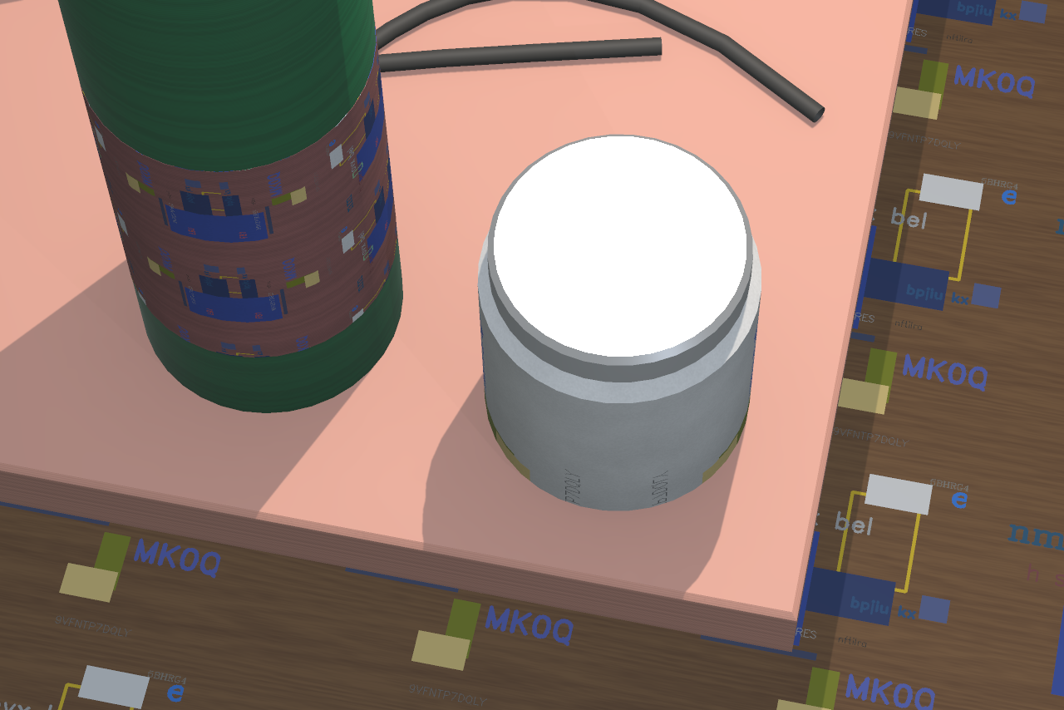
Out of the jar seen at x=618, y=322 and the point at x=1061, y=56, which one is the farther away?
the point at x=1061, y=56
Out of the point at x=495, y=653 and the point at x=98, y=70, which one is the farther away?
the point at x=495, y=653
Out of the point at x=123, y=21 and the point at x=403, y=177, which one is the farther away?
the point at x=403, y=177
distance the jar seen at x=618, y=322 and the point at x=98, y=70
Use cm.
17.2 centimeters
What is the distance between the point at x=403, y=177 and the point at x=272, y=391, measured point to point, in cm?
10.0 centimeters
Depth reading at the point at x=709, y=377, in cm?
94.1 centimeters
